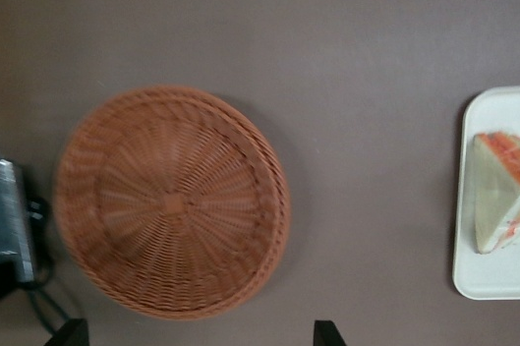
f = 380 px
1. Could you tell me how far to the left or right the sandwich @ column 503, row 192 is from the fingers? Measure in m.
0.309 to the right
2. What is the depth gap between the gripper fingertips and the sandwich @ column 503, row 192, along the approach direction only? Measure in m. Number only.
0.254
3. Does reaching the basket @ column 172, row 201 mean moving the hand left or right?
left
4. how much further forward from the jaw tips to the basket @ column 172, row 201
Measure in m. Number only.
0.348
